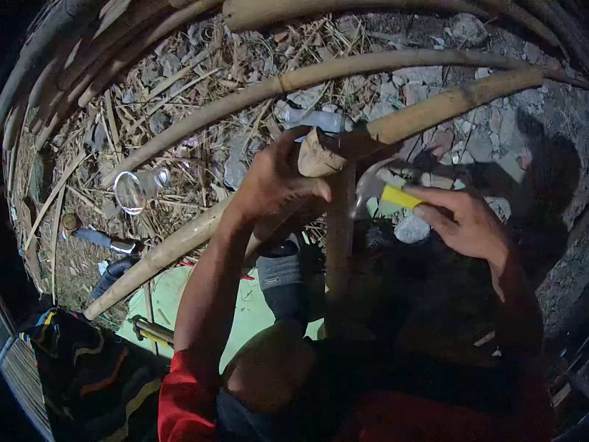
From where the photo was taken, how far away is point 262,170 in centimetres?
28.3

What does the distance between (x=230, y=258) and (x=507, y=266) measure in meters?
0.763

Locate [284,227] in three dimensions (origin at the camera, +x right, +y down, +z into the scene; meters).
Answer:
(-0.021, 0.013, 0.476)

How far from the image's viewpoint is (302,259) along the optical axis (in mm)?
487

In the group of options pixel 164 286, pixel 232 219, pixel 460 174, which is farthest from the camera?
pixel 164 286

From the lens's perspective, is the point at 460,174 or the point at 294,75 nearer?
the point at 294,75

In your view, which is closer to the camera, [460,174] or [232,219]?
[232,219]

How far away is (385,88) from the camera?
371mm

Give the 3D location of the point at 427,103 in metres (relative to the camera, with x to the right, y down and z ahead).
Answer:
(0.244, -0.222, 0.328)

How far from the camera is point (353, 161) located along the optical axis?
16.34 inches

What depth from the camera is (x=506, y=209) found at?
42.7cm

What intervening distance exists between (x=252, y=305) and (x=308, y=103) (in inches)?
20.17

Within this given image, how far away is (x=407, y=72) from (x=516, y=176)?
0.442 meters

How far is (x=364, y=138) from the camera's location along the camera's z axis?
40.5 centimetres

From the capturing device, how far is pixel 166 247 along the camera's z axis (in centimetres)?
46.8

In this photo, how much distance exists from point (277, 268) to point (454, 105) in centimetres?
50.2

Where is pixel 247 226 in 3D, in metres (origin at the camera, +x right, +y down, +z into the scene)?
(-0.062, 0.008, 0.295)

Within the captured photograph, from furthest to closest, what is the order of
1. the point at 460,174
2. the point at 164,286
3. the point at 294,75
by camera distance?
the point at 164,286 → the point at 460,174 → the point at 294,75

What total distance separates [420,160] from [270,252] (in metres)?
0.379

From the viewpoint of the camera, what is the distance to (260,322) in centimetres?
60.4

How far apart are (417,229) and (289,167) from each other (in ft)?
1.077

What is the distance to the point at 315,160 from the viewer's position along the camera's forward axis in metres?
0.294

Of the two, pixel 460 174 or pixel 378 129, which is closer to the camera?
pixel 378 129
